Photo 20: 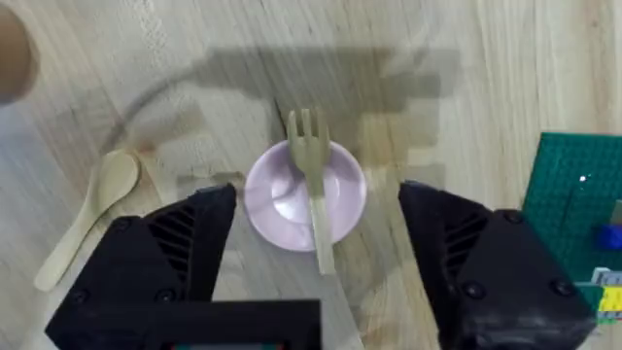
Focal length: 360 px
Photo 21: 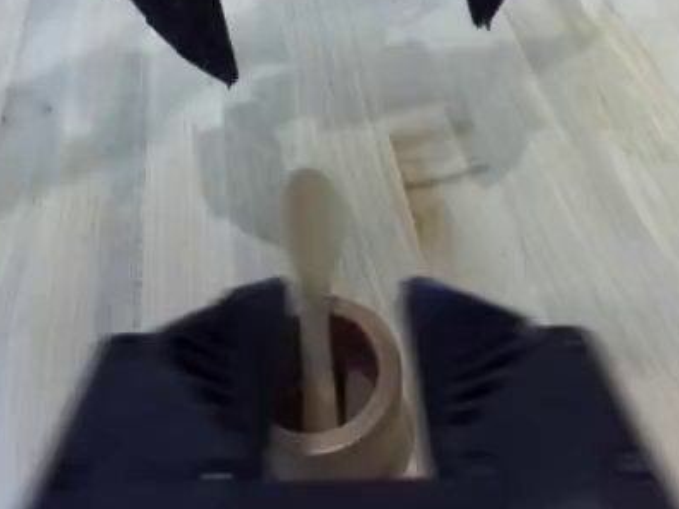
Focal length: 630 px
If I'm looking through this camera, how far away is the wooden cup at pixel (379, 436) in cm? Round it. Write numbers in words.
Twenty-two centimetres.
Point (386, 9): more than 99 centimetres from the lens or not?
No.
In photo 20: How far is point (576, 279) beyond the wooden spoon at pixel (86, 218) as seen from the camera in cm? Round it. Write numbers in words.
Six centimetres.
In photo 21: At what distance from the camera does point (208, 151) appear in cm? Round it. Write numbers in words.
Thirty-five centimetres.
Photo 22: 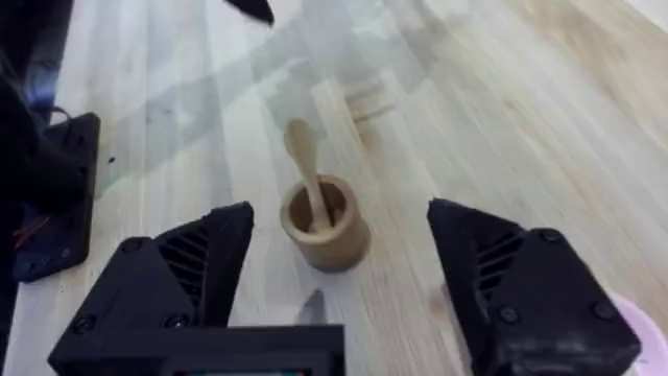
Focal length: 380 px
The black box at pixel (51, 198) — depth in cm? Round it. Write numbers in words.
Thirty-nine centimetres.
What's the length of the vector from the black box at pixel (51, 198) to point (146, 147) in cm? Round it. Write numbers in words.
Ten centimetres.
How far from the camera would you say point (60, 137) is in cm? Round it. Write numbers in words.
Forty-five centimetres.
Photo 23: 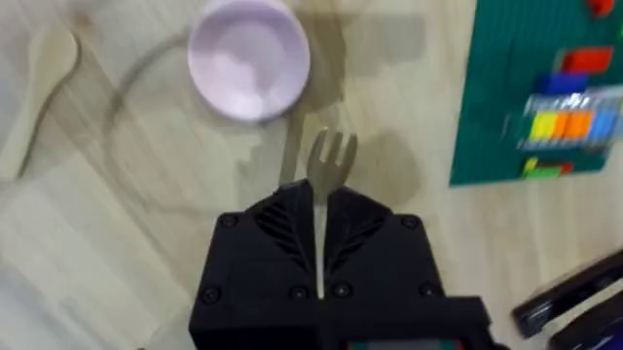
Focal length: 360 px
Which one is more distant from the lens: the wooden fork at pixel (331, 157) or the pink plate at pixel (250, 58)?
The pink plate.
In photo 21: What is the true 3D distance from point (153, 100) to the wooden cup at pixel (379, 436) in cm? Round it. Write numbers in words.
Twenty-six centimetres.
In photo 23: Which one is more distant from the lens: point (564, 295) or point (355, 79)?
Point (564, 295).
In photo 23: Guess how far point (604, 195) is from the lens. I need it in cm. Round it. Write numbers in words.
Thirty-six centimetres.
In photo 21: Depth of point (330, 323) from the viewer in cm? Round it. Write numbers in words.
Twenty-three centimetres.
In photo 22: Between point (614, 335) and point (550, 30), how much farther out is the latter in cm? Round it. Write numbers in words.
Thirty centimetres.
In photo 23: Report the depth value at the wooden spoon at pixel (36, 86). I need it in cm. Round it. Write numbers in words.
Twenty-three centimetres.
